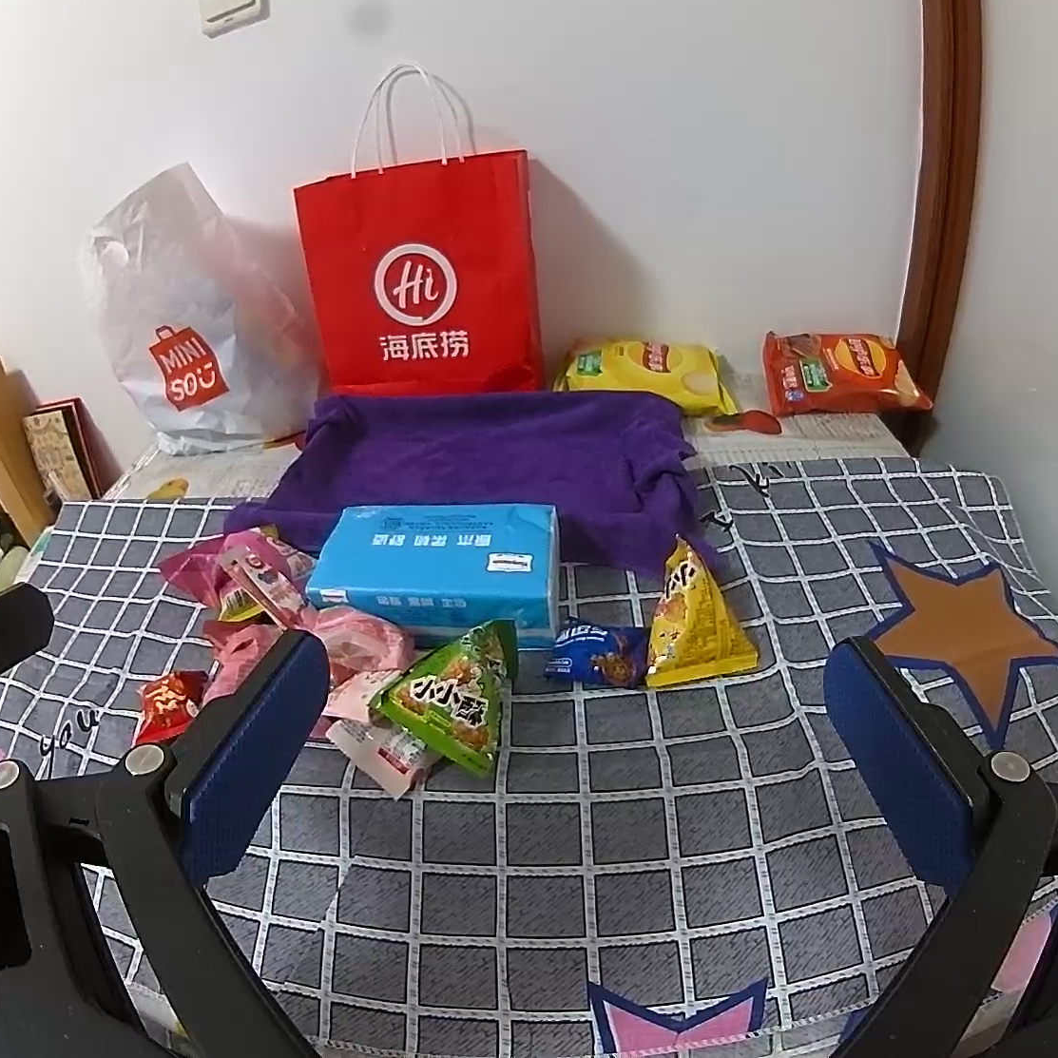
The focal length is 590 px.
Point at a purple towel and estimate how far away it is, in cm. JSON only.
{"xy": [604, 459], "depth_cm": 53.9}
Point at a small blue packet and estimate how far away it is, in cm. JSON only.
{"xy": [588, 652], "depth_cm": 33.9}
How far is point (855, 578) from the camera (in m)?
0.394
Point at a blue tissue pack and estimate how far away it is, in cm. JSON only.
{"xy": [440, 570], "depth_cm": 34.5}
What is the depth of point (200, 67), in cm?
45.8
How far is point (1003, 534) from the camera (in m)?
0.451
